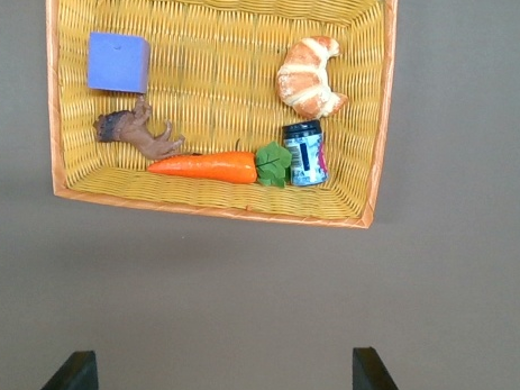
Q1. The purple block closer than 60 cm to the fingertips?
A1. yep

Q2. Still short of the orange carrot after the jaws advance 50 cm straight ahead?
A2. nope

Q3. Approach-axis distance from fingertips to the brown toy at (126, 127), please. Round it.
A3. 39 cm

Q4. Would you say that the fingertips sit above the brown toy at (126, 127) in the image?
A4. nope

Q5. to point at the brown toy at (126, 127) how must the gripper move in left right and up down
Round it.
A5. left by 14 cm; up by 10 cm

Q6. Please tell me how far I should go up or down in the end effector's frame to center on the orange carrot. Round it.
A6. up by 5 cm

